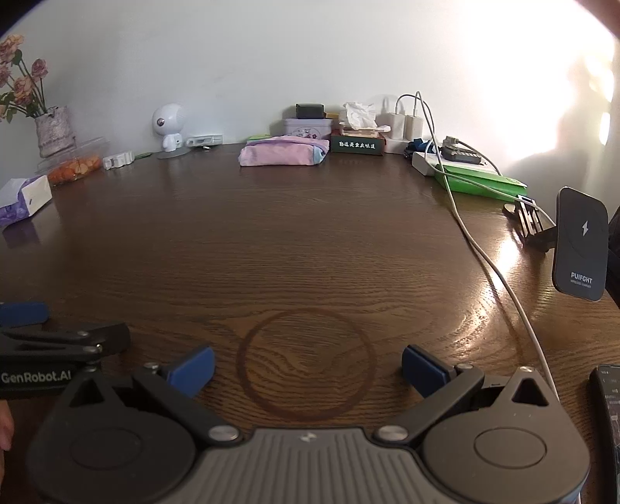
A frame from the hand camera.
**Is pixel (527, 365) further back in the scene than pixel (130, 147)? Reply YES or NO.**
NO

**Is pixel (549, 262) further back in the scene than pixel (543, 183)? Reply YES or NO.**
NO

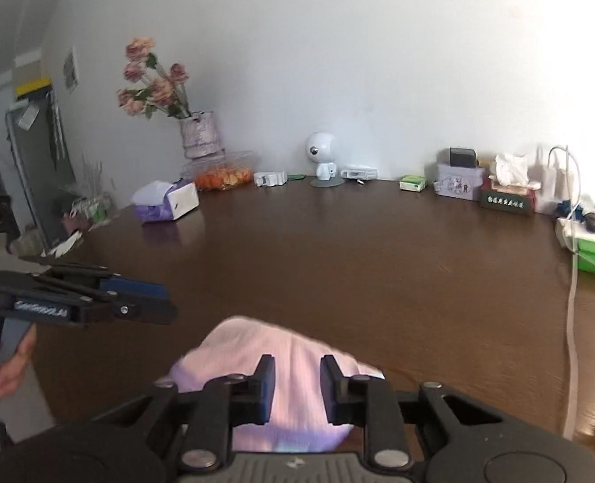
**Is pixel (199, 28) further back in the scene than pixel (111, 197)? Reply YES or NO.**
NO

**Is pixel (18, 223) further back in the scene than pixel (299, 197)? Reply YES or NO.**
YES

